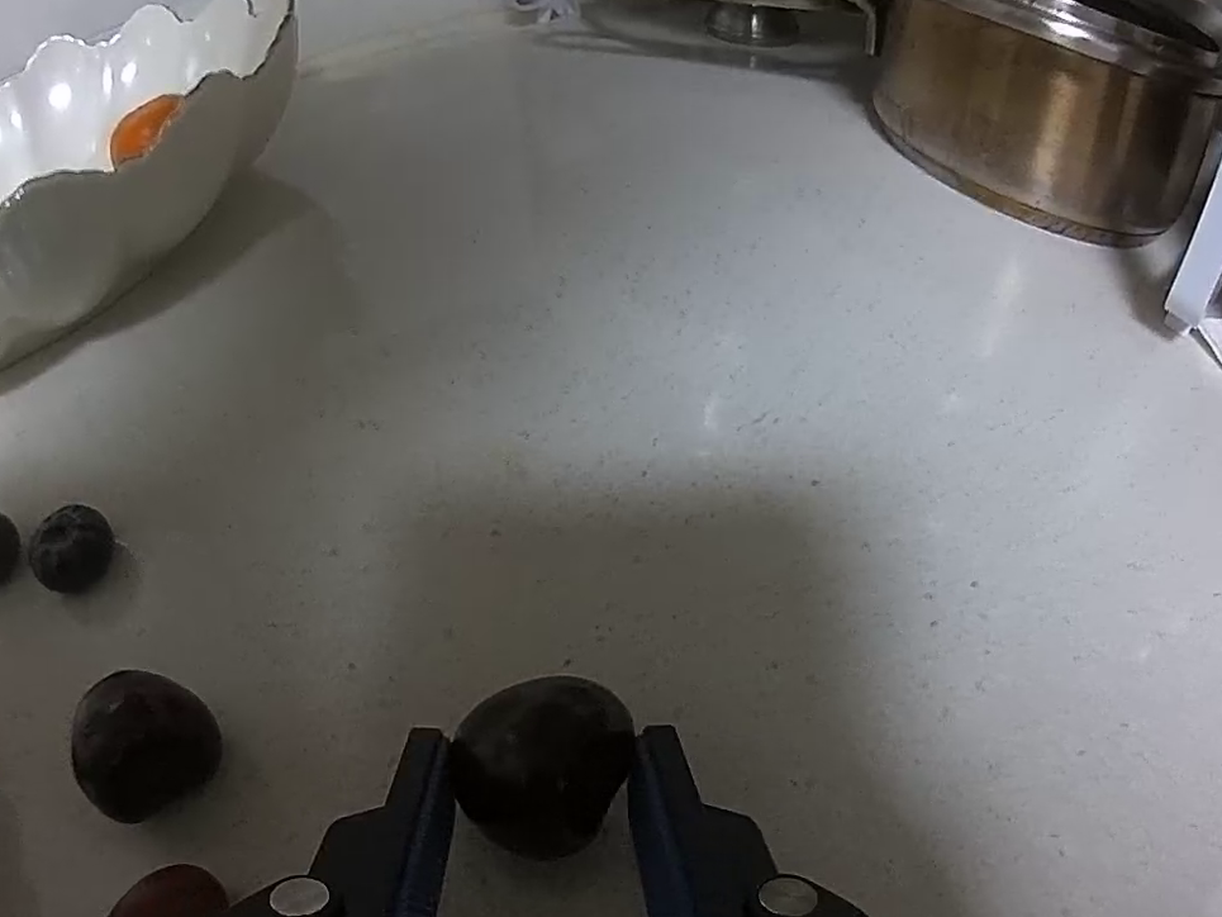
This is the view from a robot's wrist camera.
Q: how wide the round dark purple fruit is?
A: 2.5 cm
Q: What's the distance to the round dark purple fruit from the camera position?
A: 10.7 cm
